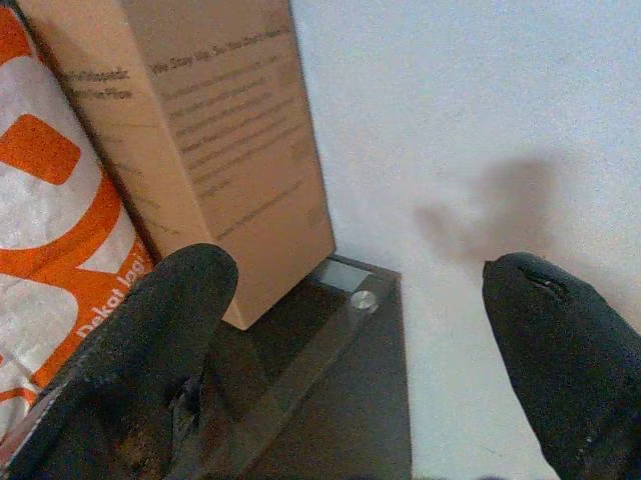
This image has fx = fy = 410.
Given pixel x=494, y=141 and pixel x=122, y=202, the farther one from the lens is pixel x=122, y=202.
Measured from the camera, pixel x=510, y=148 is 0.35 m away.
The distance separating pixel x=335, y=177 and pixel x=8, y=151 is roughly 0.31 m.
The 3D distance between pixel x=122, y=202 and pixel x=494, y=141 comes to 0.39 m.
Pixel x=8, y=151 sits 0.33 m from the camera.
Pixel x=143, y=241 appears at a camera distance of 0.49 m.
